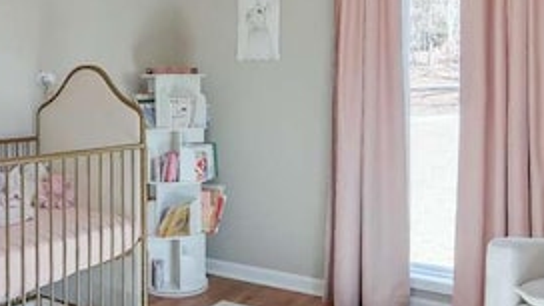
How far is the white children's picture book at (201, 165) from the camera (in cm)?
367.2
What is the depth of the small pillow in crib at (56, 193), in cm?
293.3
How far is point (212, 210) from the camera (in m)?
3.600
